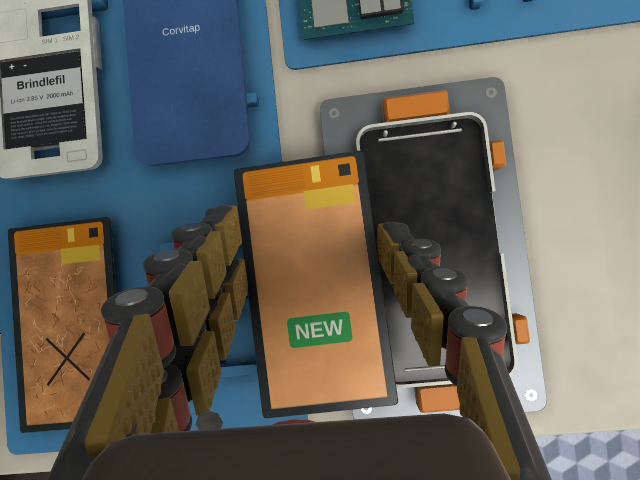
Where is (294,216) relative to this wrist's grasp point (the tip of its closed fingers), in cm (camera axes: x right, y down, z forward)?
(-0.8, -2.1, 2.2)

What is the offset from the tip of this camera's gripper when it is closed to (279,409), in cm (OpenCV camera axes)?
(-1.5, 6.9, 1.8)

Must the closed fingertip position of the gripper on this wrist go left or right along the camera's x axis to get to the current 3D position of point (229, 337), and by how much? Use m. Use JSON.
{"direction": "left", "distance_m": 0.030}

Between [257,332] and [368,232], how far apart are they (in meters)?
0.071

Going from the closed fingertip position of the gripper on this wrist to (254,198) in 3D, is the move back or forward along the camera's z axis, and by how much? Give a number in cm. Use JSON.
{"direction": "forward", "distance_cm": 2.4}

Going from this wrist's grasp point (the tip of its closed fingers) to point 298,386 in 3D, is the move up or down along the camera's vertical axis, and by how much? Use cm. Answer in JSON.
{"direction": "down", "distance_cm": 5.9}

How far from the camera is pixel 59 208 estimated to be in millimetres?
246

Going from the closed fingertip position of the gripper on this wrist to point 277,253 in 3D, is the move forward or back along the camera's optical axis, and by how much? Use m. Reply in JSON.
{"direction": "forward", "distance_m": 0.022}

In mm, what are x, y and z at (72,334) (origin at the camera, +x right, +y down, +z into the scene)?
(-144, 55, 232)

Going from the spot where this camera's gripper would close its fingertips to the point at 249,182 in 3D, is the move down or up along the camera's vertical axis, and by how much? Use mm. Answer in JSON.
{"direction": "up", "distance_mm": 38}

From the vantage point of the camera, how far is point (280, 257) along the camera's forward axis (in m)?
0.190

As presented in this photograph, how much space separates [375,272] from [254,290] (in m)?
0.058

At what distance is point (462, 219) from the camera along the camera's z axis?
8.28 inches

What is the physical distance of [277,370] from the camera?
7.39 inches

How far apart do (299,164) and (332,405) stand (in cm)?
11.4

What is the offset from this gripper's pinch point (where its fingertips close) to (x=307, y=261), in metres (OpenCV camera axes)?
(-0.002, 0.000, 0.021)

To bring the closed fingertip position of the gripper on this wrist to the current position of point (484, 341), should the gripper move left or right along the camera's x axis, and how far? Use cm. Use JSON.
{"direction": "right", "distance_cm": 4.5}

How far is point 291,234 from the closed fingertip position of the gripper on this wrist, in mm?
27

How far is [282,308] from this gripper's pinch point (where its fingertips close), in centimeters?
3.3

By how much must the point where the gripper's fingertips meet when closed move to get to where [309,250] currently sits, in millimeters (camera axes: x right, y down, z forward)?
(-1, -5, 21)
